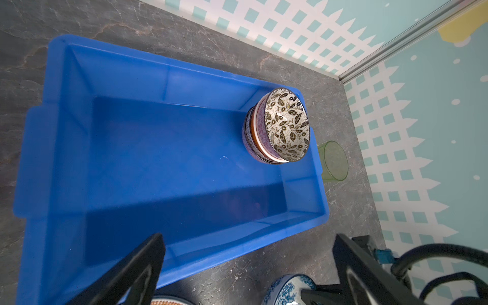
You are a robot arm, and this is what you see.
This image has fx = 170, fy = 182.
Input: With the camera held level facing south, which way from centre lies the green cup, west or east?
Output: West.
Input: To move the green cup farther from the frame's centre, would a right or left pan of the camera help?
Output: Left.
